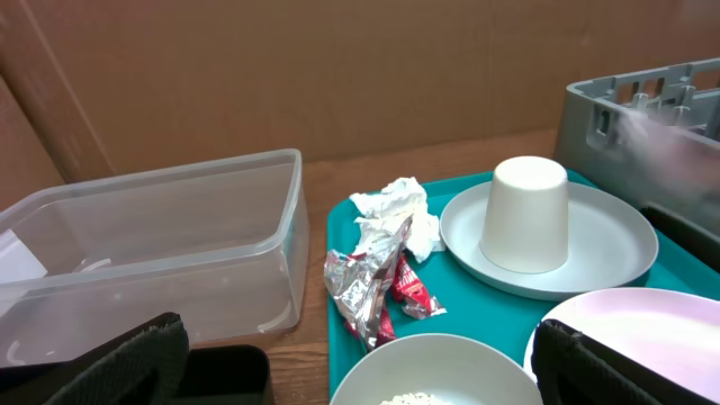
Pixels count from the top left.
Operator: Stitching this image onto the left end of a panorama, would the white cup sit nearer the stitch line than the far edge?
Robot: Yes
Operator: If something were placed exactly halfway between the white cup and the foil wrapper, would it appear to the left of the white cup?
Robot: Yes
